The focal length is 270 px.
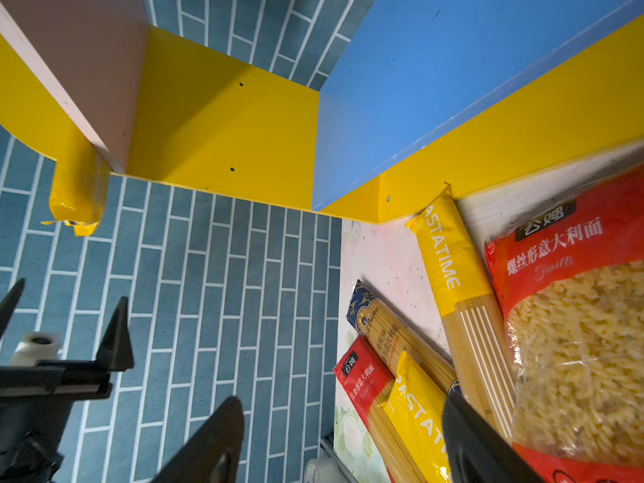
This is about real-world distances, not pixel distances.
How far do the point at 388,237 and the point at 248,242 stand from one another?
1.083ft

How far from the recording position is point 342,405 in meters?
0.572

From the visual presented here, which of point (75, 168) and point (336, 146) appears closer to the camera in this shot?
point (75, 168)

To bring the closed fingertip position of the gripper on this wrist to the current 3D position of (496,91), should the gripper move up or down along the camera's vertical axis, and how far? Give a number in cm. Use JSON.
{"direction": "up", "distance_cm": 14.3}

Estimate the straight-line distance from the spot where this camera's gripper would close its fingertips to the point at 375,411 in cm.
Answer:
35.6

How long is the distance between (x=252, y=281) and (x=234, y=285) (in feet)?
0.128

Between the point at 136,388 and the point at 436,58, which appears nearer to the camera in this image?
the point at 436,58

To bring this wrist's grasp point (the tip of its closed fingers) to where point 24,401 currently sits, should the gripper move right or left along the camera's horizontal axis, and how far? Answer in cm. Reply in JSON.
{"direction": "left", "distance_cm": 25.3}

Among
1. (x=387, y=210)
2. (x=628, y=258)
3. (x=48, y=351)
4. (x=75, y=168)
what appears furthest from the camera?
(x=387, y=210)

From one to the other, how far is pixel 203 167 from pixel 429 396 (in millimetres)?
405

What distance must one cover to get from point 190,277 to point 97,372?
300 mm

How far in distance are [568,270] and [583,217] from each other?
0.038 m

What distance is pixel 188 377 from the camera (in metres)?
0.556

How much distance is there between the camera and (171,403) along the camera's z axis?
0.539m

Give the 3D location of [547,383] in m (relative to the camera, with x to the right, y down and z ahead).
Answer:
(0.168, 0.098, 0.188)

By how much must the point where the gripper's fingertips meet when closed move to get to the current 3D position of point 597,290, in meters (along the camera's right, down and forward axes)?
(0.180, -0.023, 0.078)

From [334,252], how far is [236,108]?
16.01 inches

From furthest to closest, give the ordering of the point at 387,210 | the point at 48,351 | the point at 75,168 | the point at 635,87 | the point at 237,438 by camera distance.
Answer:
the point at 387,210, the point at 48,351, the point at 75,168, the point at 635,87, the point at 237,438

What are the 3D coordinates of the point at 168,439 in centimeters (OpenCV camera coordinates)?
(-29.3, 35.6, 52.8)

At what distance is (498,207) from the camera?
0.993 feet

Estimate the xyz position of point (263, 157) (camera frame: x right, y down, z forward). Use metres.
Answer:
(-0.089, -0.120, 0.435)

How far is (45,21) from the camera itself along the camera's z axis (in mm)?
187

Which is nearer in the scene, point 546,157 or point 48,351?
point 546,157

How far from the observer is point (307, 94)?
0.478 meters

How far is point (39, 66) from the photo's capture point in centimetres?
19.1

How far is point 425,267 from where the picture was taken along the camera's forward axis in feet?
1.191

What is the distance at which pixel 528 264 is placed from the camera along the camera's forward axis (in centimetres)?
21.5
